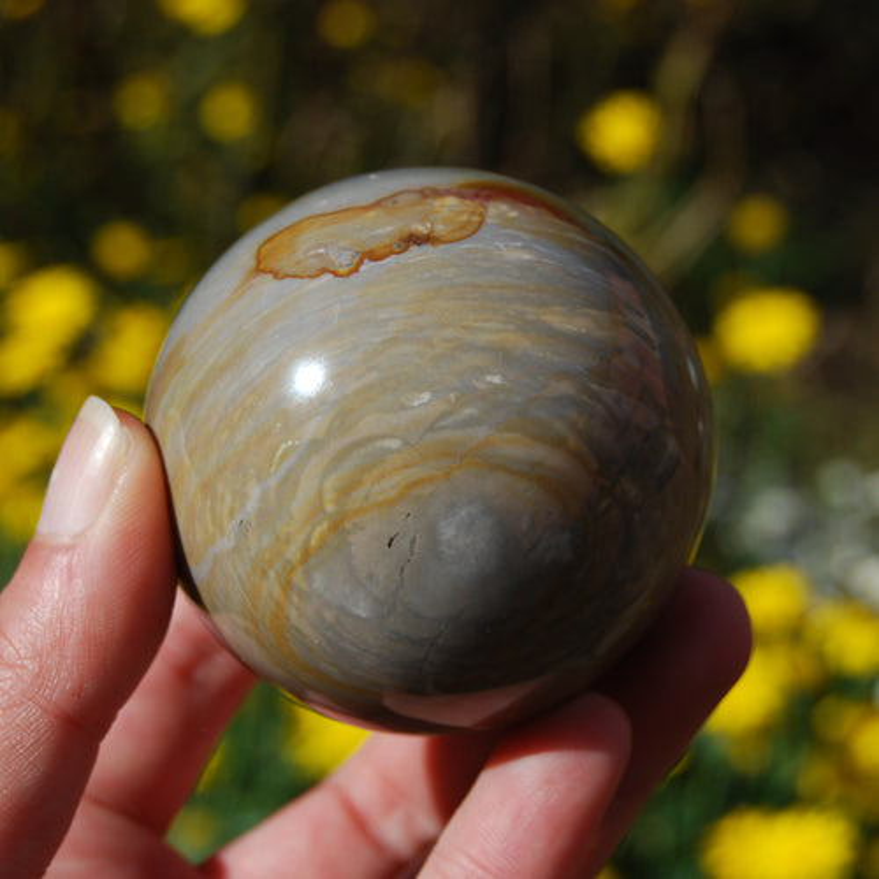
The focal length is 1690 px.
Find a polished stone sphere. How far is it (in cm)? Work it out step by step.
Location: (431, 449)
Edge pixels: (341, 185), (521, 718)
Size in the image = √((521 − 341)² + (718 − 185)²) = 563 px
True size ≈ 6.1 cm
Depth = focal length × true size ÷ size in the image = 1690 × 6.1 ÷ 563 = 18.3 cm
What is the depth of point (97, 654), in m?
0.193
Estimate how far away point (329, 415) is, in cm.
17.9
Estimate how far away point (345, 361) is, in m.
0.180
